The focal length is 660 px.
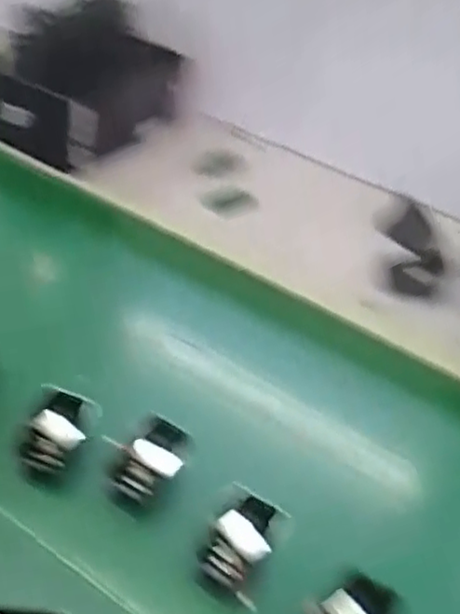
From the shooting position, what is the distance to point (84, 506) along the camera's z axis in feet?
1.62

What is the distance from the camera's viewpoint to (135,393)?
2.657ft

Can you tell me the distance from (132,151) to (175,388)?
33.4 cm

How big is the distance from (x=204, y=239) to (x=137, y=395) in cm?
22.4

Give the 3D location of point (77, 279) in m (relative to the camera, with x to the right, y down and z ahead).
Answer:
(-0.173, -0.025, 0.757)

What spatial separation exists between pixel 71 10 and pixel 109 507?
0.71 m

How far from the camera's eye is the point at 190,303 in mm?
761

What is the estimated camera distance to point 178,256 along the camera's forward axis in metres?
0.76

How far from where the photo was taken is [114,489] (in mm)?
499

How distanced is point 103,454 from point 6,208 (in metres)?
0.56

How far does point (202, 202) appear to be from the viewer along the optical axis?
0.91 m

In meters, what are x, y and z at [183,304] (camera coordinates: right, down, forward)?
(-0.055, 0.003, 0.761)

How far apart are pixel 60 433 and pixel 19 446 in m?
0.04

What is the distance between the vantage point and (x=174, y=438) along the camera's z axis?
529mm

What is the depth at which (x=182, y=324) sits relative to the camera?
0.77m

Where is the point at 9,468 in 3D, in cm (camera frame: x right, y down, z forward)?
(-17.5, 12.7, 49.6)

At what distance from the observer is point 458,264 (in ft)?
2.77
